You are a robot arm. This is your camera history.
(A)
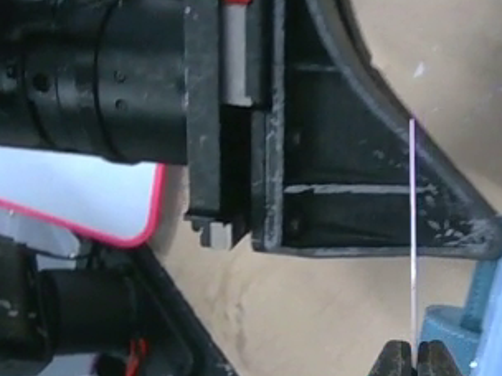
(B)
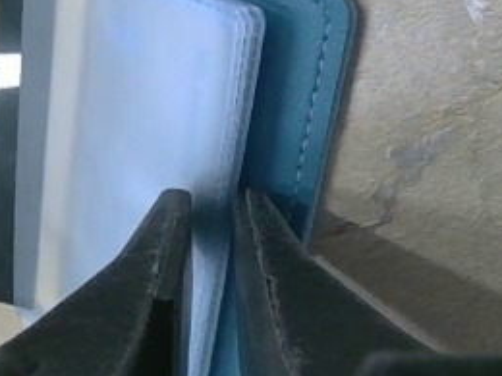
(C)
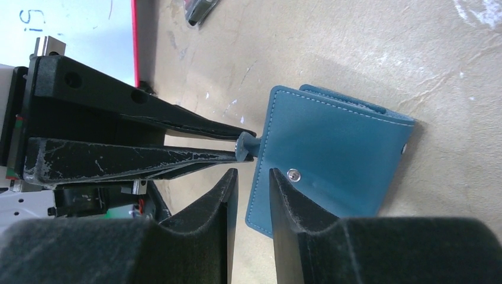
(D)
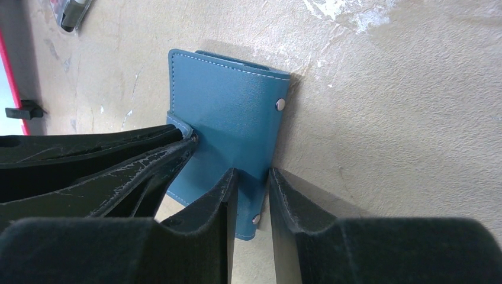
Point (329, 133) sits 12.8 centimetres from the camera.
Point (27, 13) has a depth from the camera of 32.8 centimetres.
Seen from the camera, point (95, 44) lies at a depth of 24.5 centimetres.
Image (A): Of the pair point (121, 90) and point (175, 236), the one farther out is point (175, 236).
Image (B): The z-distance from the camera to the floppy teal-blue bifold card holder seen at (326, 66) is 13.4 centimetres.
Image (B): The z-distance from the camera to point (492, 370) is 3.5 centimetres.
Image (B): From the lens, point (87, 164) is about 16.6 centimetres away.
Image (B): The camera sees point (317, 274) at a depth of 10.3 centimetres.
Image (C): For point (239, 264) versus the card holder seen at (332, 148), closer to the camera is the card holder seen at (332, 148).
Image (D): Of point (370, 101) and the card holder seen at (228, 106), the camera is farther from the card holder seen at (228, 106).
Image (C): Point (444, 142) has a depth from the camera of 12.5 centimetres.
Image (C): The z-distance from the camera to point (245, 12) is 23.1 centimetres.
